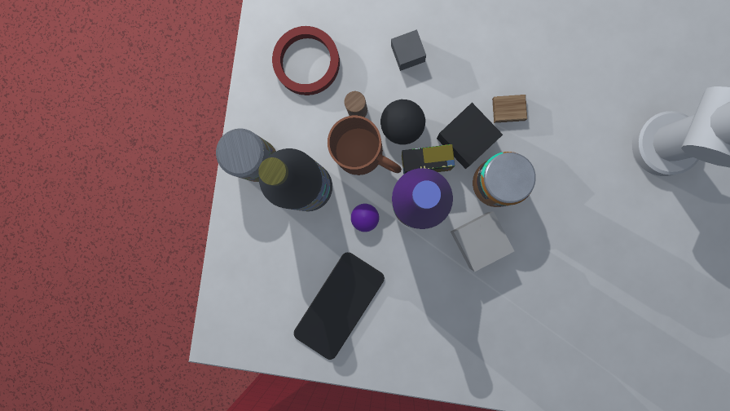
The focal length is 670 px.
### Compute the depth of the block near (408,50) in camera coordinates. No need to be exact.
approximately 989 mm

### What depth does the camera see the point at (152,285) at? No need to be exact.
approximately 1988 mm

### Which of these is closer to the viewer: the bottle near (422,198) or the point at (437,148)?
the bottle near (422,198)

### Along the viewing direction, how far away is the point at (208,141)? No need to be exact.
approximately 1993 mm

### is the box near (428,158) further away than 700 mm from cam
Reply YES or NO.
YES

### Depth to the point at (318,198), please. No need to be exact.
approximately 902 mm

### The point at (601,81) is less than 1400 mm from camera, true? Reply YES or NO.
YES

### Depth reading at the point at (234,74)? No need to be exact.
approximately 1041 mm

